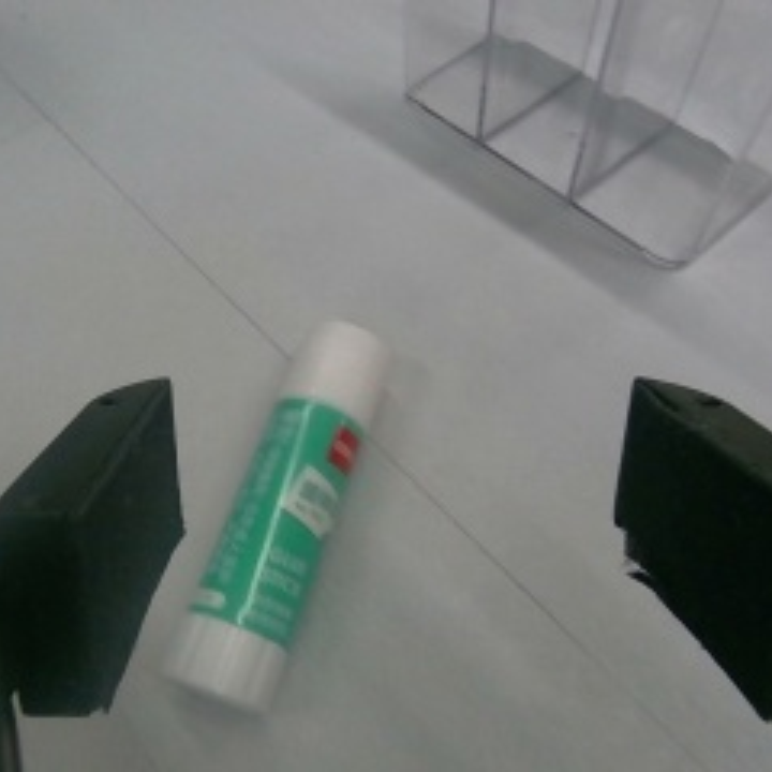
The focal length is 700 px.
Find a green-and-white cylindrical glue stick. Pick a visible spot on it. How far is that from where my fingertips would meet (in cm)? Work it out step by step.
Where the fingertips would meet: at (391, 426), depth ≈ 11.2 cm
Green-and-white cylindrical glue stick: at (287, 500), depth ≈ 16.3 cm
Forward = object depth - fingertip depth = 16.3 - 11.2 = 5.1 cm
Right of the fingertips ≈ -2.0 cm
Down from the fingertips ≈ 2.0 cm
Distance = √(forward² + right² + down²) = √(5.1² + (-2.0)² + 2.0²) = 5.8 cm
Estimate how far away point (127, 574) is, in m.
0.080
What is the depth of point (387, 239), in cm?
23.6
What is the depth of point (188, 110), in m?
0.281
